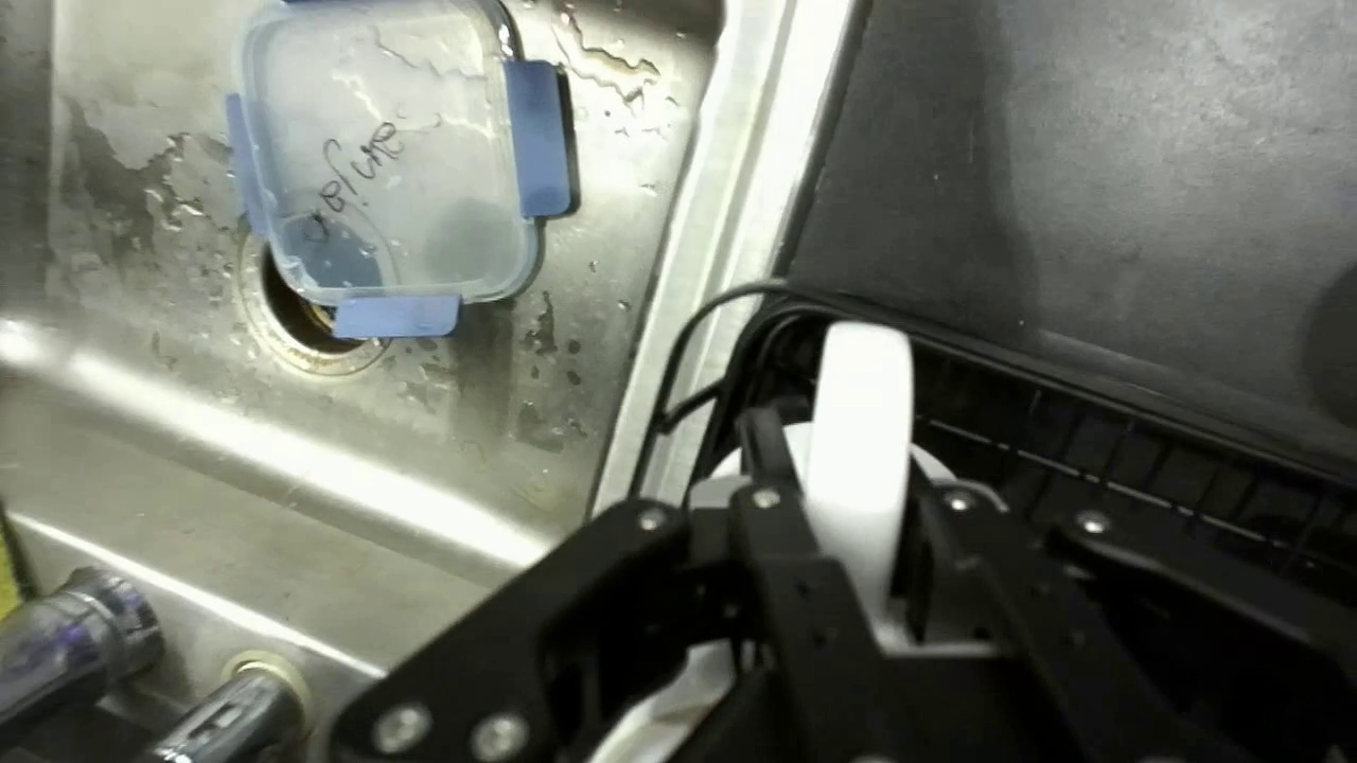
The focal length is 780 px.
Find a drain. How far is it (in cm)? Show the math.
Location: (289, 321)
Opposite edges: (241, 275), (357, 370)
Apparent size = sqrt((357 - 241)**2 + (370 - 275)**2) = 150 px
Actual size ~ 9.7 cm
Distance from the camera = focal length * actual size / apparent size = 780 * 9.7 / 150 = 50.4 cm
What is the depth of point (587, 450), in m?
0.48
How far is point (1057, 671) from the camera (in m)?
0.08
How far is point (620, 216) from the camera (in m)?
0.43
